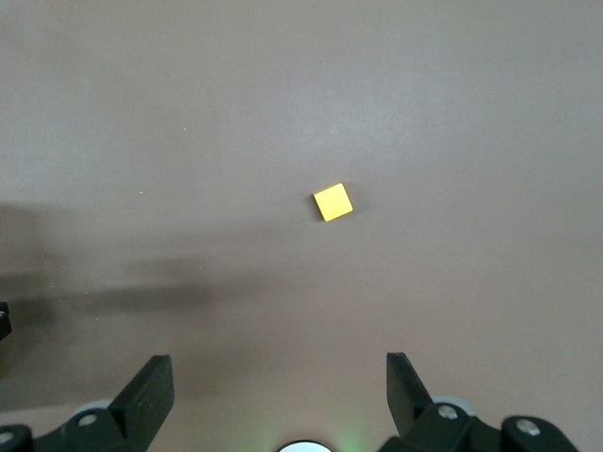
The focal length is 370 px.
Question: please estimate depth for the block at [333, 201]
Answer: about 616 millimetres

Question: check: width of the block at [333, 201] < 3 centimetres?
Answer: no

